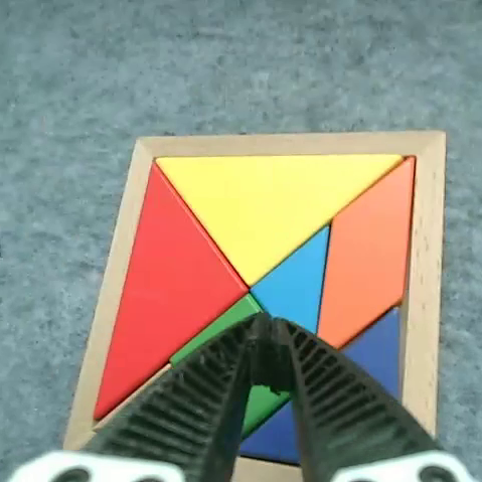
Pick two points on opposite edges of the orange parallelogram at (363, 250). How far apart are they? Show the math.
Real size ≈ 2.6 cm
Edge pixels: (329, 246), (408, 256)
Size in pixels = √((408 - 329)² + (256 - 246)²) = 80 px
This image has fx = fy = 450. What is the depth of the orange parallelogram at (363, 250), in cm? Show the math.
Distance from the camera = focal length × real size / size in pixels = 450 × 2.6 / 80 = 14.6 cm
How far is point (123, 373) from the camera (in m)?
0.158
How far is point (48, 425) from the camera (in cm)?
16.9
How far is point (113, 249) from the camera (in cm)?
17.4
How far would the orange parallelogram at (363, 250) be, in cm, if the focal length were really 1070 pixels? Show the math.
Distance from the camera = focal length × real size / size in pixels = 1070 × 2.6 / 80 = 34.8 cm
